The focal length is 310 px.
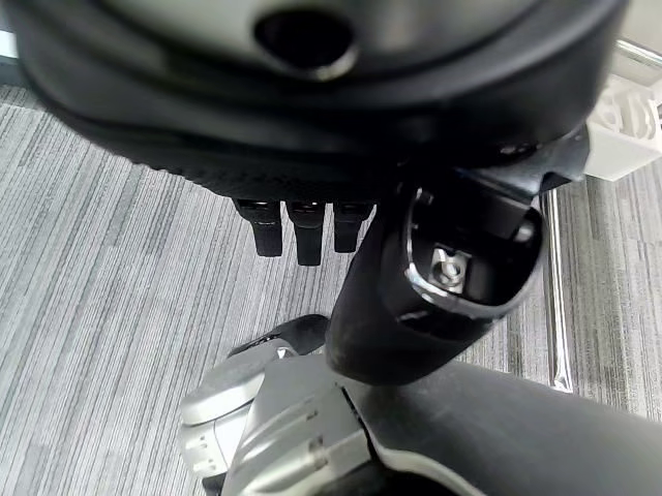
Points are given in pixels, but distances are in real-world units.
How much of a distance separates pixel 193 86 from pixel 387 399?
0.103 meters

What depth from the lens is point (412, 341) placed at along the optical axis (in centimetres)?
7.2

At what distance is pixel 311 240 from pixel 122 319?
515 millimetres

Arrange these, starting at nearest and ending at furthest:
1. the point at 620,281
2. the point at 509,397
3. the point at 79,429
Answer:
the point at 509,397 → the point at 79,429 → the point at 620,281

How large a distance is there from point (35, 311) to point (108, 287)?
10.7 centimetres

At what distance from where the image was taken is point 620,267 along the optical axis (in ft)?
2.360

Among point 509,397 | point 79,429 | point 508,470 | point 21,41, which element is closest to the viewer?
point 21,41

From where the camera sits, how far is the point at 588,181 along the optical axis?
30.59 inches

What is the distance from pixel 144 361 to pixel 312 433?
495 millimetres

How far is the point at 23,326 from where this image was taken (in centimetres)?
48.3

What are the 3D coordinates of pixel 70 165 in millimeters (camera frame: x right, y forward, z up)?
(-492, 560, 169)

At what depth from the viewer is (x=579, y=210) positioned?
749 millimetres

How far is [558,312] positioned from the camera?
0.526 m

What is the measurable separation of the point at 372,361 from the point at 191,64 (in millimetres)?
76

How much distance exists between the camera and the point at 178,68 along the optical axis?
0.159ft

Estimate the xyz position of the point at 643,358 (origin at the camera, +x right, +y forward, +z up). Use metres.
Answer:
(0.639, 0.667, -0.210)

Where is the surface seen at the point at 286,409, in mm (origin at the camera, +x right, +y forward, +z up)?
(-30, 159, -76)

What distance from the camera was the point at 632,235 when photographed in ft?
2.453

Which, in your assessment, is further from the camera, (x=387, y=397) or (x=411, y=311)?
(x=387, y=397)

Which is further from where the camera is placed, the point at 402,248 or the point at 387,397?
the point at 387,397

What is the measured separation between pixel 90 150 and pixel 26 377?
0.394 m

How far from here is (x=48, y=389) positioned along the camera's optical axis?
46.8 centimetres
